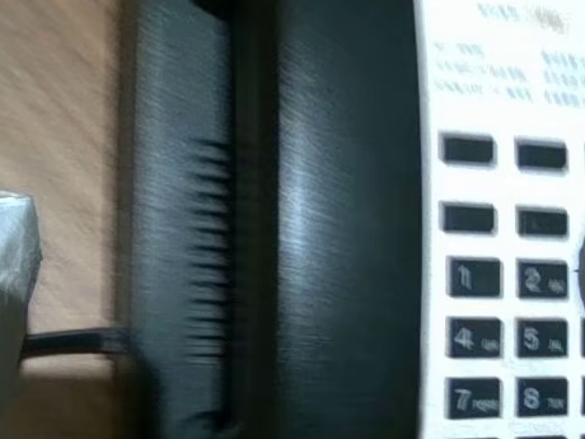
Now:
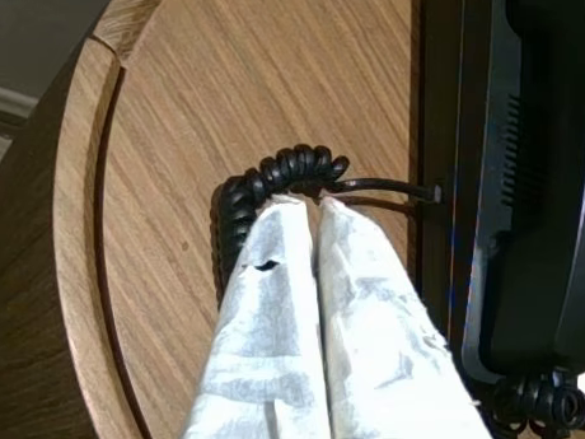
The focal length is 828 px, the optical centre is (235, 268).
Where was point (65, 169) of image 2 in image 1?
out of view
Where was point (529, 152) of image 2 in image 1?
[227, 253]
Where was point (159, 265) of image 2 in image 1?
out of view
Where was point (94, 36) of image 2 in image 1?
out of view
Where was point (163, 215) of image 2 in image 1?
out of view
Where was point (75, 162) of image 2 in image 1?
out of view
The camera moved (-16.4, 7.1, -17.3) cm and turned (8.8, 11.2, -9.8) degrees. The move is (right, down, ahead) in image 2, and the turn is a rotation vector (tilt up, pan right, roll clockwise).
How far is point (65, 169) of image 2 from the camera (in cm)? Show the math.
Match in image 1: out of view, so can't triangulate
Estimated depth ≈ 29.5 cm
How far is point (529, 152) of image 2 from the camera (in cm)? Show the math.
Match in image 1: (227, 253)
Lens distortion: small
Without the rotation = (227, 253) rotated by (-8.8, -11.2, 9.8) degrees = (54, 366)
Parallax in x = 54 − 529 = -475 px
Pixels from centre = 54 − 235 = -181 px
Depth = (focal length × move right − pixels from centre × move ahead) / parallax = (828 × (-16.4) − (-181) × (-17.3)) / (-475) = (-13579.2 − 3131.3) / (-475) = -16710.5 / (-475) = 35.2 cm
